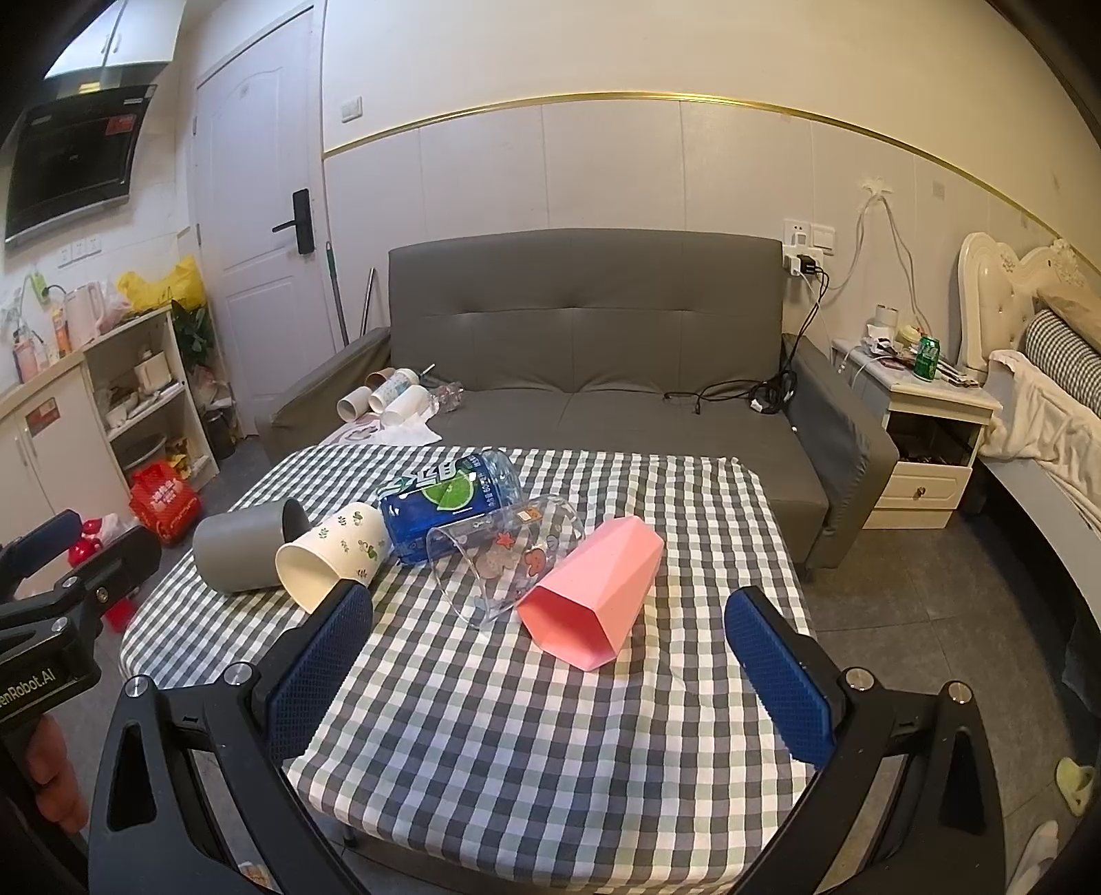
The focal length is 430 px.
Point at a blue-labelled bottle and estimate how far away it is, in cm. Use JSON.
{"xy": [479, 482], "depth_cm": 32.1}
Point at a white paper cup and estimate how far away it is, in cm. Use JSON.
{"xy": [349, 545], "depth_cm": 27.2}
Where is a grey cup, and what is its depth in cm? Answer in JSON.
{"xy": [234, 545], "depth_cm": 26.3}
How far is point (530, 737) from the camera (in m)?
0.202
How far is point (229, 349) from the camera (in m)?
1.558
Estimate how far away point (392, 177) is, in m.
1.080
